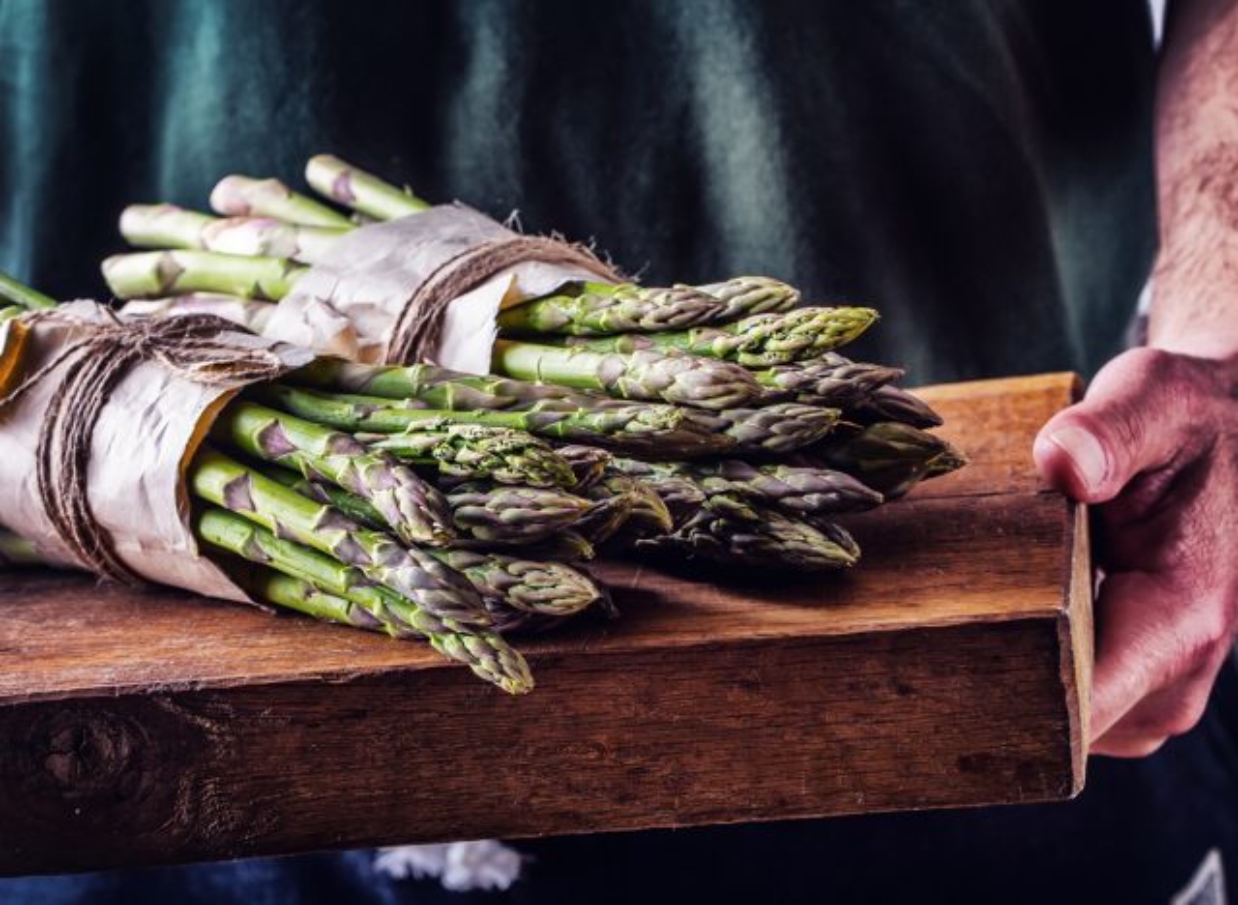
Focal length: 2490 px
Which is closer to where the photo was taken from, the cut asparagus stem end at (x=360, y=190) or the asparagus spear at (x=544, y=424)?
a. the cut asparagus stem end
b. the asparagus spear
b. the asparagus spear
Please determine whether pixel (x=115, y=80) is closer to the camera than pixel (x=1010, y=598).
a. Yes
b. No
b. No
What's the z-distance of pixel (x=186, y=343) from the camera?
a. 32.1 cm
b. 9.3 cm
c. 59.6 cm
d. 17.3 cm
c. 59.6 cm
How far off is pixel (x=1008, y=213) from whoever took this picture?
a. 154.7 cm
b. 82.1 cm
b. 82.1 cm
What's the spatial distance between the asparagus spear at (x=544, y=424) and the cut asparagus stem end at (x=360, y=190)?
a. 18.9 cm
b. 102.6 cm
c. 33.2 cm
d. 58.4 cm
a. 18.9 cm
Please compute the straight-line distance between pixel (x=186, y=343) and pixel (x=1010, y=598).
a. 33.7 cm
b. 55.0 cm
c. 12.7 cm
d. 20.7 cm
d. 20.7 cm
